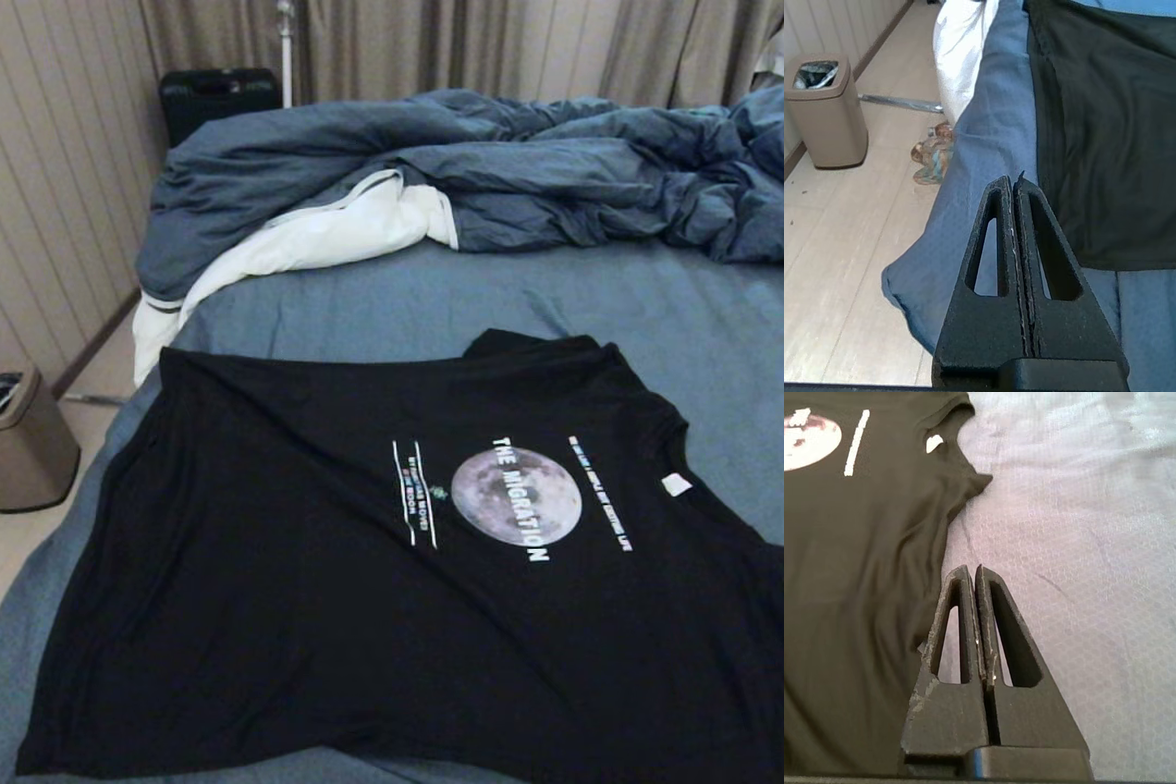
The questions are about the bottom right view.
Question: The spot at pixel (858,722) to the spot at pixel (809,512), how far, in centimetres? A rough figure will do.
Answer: ~20 centimetres

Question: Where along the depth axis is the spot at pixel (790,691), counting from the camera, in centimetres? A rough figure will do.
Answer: ~23 centimetres

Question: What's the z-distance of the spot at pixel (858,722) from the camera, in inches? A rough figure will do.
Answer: ~9 inches

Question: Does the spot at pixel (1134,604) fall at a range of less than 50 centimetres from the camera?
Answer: yes

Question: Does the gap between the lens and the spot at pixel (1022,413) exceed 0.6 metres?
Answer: no

